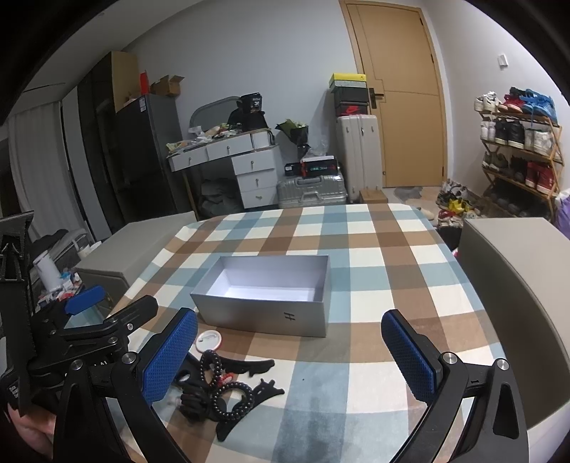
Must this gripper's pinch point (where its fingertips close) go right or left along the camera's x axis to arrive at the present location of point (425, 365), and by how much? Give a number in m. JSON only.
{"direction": "right", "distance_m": 0.049}

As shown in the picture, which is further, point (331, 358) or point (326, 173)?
point (326, 173)

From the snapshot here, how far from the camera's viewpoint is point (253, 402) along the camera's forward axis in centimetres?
18.7

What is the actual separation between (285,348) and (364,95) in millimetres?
1790

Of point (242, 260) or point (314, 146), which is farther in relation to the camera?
point (314, 146)

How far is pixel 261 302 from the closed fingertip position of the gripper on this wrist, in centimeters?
12.9

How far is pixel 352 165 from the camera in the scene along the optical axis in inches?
60.20

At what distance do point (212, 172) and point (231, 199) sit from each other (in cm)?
45.5

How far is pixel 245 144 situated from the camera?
155.6 cm

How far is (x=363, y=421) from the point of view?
0.156 metres

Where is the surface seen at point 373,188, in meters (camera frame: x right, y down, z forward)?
(0.647, -0.463, 1.603)

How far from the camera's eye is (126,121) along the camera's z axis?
1419 millimetres

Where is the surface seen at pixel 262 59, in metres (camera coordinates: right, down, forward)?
(-0.271, -1.801, 1.520)

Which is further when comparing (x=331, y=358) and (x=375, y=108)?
(x=375, y=108)

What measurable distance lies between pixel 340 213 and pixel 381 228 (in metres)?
0.138

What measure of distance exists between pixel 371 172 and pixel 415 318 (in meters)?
1.525

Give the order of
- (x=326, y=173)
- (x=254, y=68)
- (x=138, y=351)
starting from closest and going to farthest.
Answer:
1. (x=138, y=351)
2. (x=326, y=173)
3. (x=254, y=68)

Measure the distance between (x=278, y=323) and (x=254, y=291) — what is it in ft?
0.365

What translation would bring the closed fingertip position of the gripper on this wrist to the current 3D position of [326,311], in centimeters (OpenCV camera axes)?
(4.2, 4.3, 13.1)

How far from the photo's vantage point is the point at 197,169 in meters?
2.038

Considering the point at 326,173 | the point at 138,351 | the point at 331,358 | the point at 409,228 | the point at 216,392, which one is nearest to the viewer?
the point at 216,392

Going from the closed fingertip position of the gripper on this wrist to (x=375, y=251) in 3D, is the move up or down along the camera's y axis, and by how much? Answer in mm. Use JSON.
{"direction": "up", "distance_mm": 27}

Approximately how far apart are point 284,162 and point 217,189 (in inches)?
27.20

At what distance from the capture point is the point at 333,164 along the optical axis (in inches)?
54.28

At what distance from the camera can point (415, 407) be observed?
0.151m

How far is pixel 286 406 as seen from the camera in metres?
0.187

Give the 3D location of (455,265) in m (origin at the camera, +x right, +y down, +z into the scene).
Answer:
(0.302, 0.033, 0.319)
